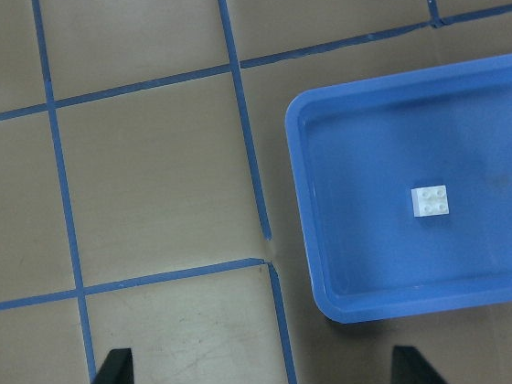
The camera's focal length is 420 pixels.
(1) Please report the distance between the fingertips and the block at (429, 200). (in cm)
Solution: 38.5
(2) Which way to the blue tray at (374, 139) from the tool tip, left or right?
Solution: right
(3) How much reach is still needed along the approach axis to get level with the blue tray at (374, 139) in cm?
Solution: 35.6
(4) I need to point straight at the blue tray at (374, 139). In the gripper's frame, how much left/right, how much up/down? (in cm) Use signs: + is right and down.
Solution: 15.8, -9.3
